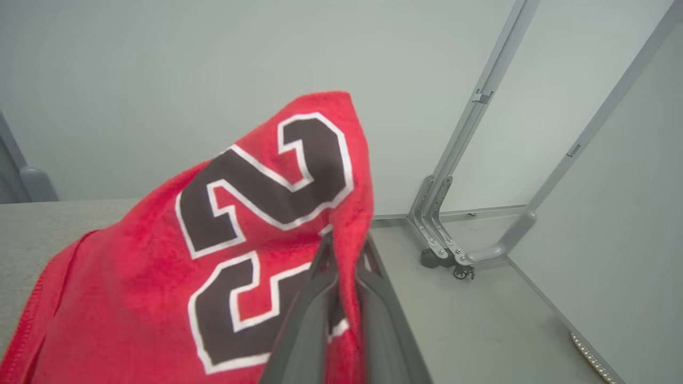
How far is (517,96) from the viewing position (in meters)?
0.717

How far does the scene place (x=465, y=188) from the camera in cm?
90.1

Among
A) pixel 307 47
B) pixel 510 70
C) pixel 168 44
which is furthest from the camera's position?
pixel 510 70

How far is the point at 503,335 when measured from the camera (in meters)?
0.672

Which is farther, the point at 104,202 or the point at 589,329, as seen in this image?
the point at 589,329

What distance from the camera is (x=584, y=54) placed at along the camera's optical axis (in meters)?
0.690

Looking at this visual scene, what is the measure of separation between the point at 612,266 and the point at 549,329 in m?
0.299

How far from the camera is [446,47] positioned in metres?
0.579

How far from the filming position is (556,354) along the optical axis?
0.651m

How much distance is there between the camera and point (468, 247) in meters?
0.910

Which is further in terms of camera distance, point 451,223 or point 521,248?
point 451,223

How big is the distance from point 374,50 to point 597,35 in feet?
2.117

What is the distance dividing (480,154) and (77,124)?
0.984 m

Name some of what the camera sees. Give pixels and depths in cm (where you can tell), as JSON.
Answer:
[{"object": "garment", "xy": [133, 298]}, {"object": "pale floor", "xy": [479, 320], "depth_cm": 69.9}]

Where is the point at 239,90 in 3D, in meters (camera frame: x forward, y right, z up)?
(0.513, -0.196, 0.238)

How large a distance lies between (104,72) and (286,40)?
1.029ft

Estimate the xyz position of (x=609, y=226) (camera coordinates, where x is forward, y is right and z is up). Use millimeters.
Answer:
(509, 547, -29)

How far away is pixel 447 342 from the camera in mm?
627
